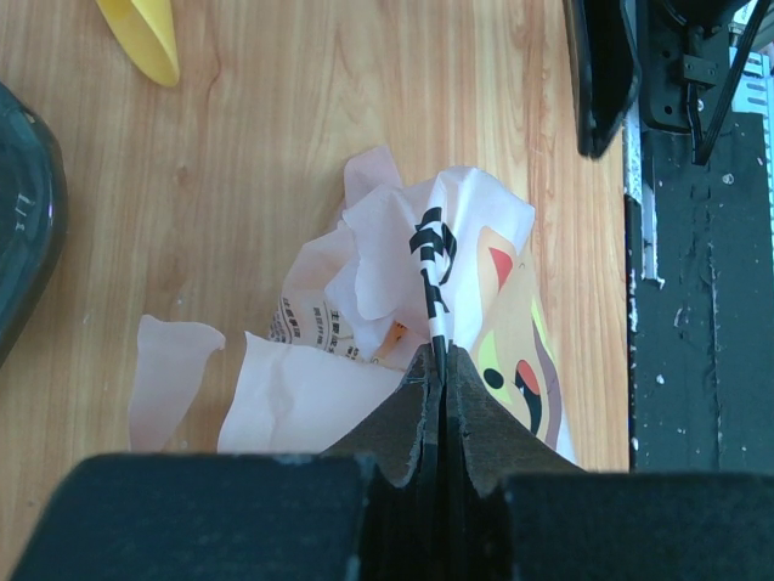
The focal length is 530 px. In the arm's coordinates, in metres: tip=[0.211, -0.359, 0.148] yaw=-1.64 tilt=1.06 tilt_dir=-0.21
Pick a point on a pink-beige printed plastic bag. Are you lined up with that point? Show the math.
Pink-beige printed plastic bag: at (444, 227)
Where the gripper would land if lowered straight down: (377, 365)
Offset right in the picture ~ -0.006 m (as if seen from straight overhead; perspective puts the point's pixel right of the landing spot)
Offset up in the picture ~ 0.031 m
Picture right, in the arm's axes = (cos(yaw), sin(yaw)) = (cos(-1.64), sin(-1.64)) = (-0.069, -0.998)
Picture up, in the arm's axes = (-sin(yaw), cos(yaw)) = (0.998, -0.069)
Move = offset right * picture right + offset up * picture up = -0.006 * (-0.069, -0.998) + 0.031 * (0.998, -0.069) = (0.031, 0.004) m
Goal = tip + move = (0.211, -0.359) + (0.031, 0.004) = (0.242, -0.355) m
Length of the move = sqrt(0.031**2 + 0.004**2) = 0.031 m
Lined up (within 0.02 m)? 0.031 >= 0.02, so no
